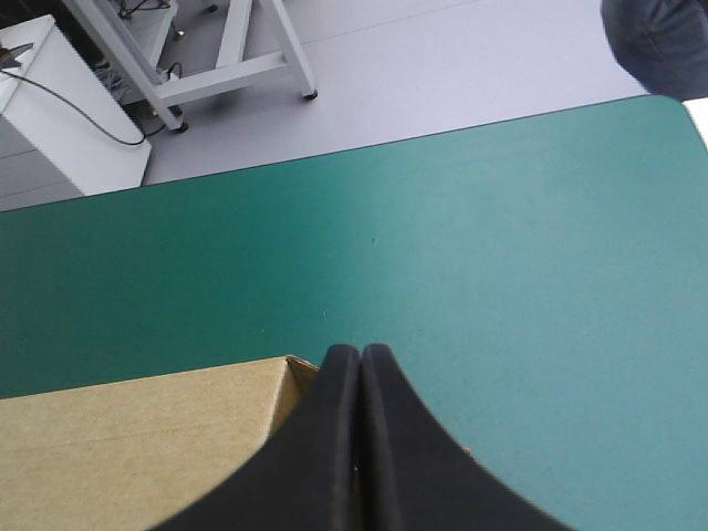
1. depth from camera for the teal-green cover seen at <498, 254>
about 19.3 in
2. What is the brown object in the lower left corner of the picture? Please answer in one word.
Box
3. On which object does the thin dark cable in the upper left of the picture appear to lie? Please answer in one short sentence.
The cable appears to lie across the white cabinet-like object.
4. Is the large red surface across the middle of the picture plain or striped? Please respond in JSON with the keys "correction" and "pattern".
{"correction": "The large surface is green, not red.", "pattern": "plain"}
